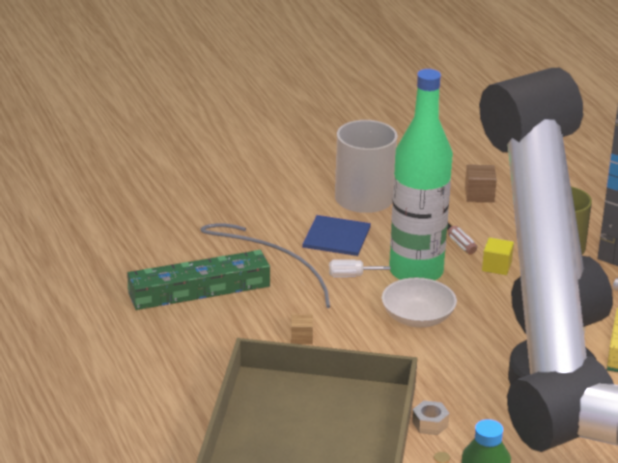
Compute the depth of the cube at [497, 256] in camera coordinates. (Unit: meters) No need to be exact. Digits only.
2.3
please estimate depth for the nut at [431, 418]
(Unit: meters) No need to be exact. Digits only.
2.1
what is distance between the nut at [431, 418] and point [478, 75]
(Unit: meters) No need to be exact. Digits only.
0.9
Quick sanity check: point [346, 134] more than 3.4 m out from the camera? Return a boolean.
False
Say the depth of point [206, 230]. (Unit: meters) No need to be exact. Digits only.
2.4
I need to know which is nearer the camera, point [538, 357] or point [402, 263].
point [538, 357]
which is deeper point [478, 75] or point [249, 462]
point [478, 75]
